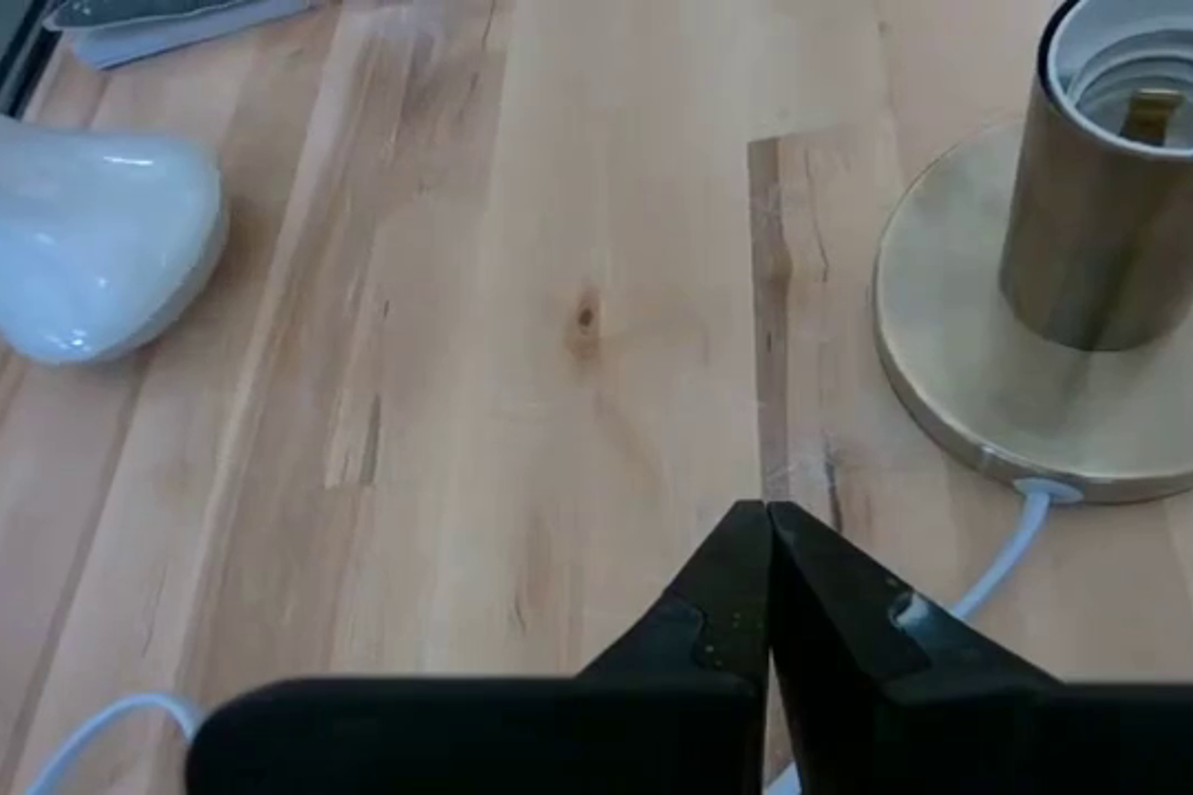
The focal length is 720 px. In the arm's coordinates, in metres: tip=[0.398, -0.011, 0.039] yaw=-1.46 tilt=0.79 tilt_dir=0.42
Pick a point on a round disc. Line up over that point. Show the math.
Round disc: pixel (1130, 422)
Going straight down, the gripper lands at: (824, 577)
Error right in the image ≈ 0.063 m
Error up in the image ≈ 0.025 m
Image right, in the arm's axes = (cos(yaw), sin(yaw)) = (cos(-1.46), sin(-1.46)) = (0.111, -0.994)
Image up, in the arm's axes = (-sin(yaw), cos(yaw)) = (0.994, 0.111)
Move = error right × image right + error up × image up = 0.063 × (0.111, -0.994) + 0.025 × (0.994, 0.111) = (0.032, -0.060) m
Target = tip + move = (0.398, -0.011) + (0.032, -0.060) = (0.430, -0.071) m
Length of the move = √(0.032² + (-0.060)²) = 0.068 m
Lined up before the move (within 0.02 m)? 0.068 ≥ 0.02, so no
